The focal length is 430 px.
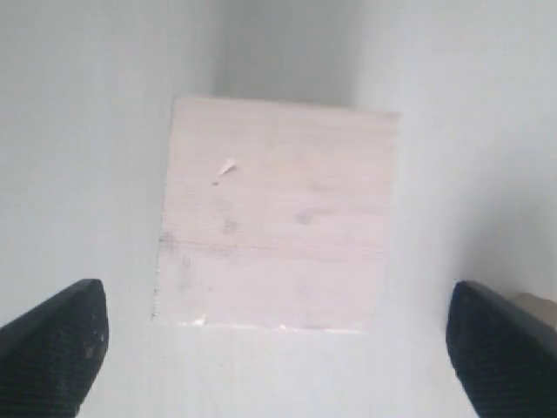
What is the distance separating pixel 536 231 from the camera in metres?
0.233

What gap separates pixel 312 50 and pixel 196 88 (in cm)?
6.5

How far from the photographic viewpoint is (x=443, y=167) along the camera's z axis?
0.230 meters

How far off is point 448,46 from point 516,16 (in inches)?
1.45

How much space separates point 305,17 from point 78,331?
7.17 inches

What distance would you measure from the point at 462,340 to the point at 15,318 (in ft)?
0.766

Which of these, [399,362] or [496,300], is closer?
[496,300]

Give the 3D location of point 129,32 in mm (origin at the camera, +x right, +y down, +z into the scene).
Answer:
(-78, -84, 227)

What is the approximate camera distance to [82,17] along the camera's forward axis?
22.6cm

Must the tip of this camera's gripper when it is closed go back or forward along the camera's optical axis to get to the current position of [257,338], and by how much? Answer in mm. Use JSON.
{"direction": "forward", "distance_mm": 119}

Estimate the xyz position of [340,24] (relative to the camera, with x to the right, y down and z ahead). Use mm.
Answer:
(33, -86, 222)

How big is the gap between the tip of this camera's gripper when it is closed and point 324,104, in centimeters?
13.5

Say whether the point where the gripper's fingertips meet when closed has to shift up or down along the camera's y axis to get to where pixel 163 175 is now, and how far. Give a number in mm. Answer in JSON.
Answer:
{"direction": "up", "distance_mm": 41}

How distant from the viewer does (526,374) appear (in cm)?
8.7

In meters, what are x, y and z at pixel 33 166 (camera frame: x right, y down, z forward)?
(-0.132, -0.014, 0.234)

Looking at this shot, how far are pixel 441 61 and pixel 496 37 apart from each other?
30mm

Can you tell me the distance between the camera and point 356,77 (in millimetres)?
225

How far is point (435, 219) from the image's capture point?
0.766 ft

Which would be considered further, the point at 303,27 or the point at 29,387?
the point at 303,27

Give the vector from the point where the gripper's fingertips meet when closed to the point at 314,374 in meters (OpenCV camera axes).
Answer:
(0.021, 0.070, 0.120)

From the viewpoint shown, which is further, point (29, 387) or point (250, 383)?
point (250, 383)

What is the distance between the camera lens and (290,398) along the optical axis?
0.793 feet

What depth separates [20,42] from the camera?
22.8cm

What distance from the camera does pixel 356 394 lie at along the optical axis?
24.2cm

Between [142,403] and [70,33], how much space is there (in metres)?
0.205
